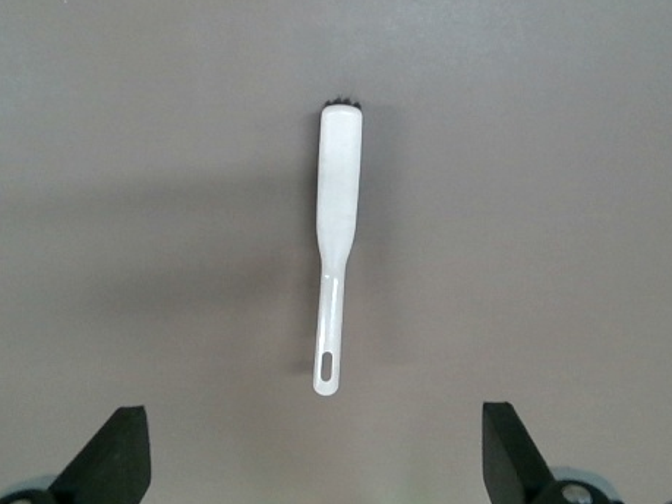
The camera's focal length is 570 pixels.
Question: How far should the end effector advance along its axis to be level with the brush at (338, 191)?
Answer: 386 millimeters

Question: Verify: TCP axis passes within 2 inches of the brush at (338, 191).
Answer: yep

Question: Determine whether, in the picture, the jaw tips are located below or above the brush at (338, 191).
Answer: below

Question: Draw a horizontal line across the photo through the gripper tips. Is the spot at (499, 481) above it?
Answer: nope

